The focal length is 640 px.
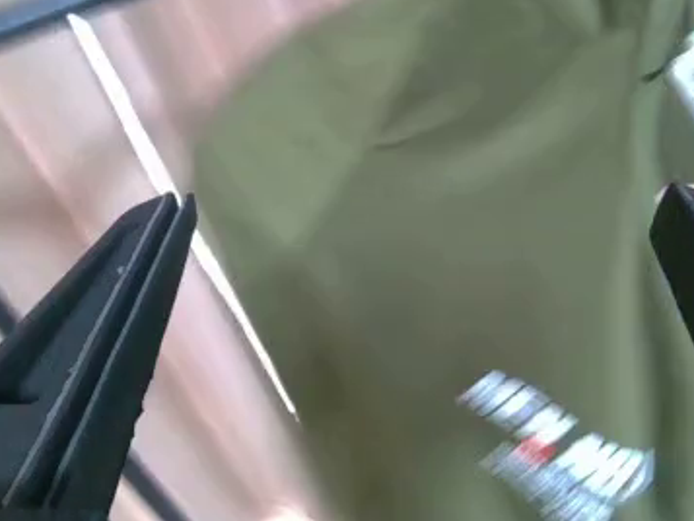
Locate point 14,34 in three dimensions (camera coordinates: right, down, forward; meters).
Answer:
(-0.179, -0.122, 0.341)

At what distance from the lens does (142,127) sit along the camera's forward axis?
0.670 meters

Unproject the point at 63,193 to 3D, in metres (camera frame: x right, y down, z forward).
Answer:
(-0.302, -0.072, 0.683)

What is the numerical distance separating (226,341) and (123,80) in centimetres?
39.0

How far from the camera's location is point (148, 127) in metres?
0.673

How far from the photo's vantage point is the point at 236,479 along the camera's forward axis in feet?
3.525

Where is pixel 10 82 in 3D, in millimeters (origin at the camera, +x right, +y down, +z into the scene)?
(-318, -169, 604)

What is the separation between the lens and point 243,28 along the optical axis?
2.144ft

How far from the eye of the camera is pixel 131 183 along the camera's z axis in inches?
27.77

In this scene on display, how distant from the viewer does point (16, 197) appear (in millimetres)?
661

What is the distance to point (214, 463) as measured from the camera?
3.388 ft

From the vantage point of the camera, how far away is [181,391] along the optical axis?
91.6 cm

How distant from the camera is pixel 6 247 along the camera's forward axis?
0.679 metres
